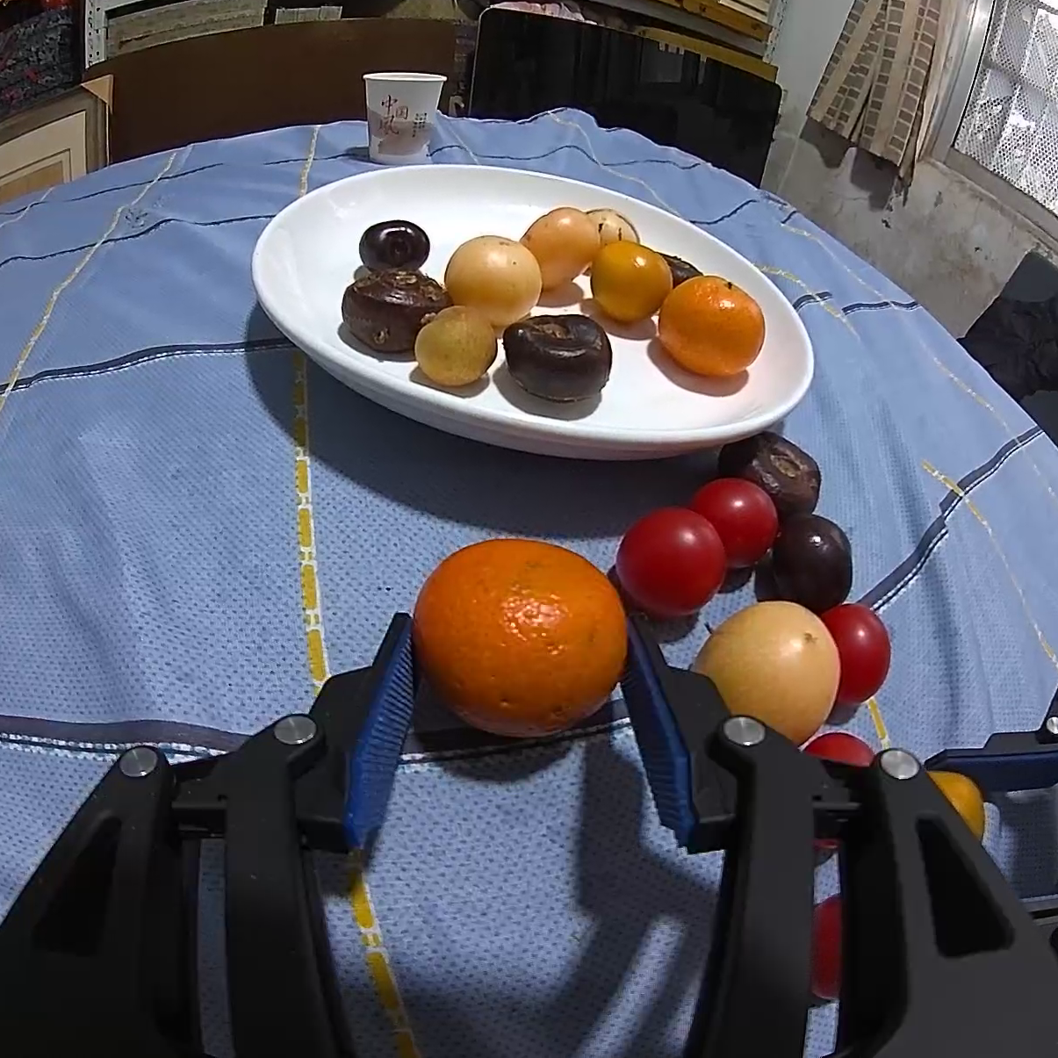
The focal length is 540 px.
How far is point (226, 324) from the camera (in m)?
0.212
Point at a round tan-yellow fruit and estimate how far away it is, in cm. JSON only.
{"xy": [771, 659], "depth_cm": 11.0}
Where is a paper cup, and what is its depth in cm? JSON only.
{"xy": [400, 100], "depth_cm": 35.5}
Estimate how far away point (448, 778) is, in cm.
11.3
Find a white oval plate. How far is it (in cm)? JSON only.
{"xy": [654, 409], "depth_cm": 20.3}
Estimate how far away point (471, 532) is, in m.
0.162
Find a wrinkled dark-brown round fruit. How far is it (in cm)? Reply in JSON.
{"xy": [557, 358], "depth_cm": 17.7}
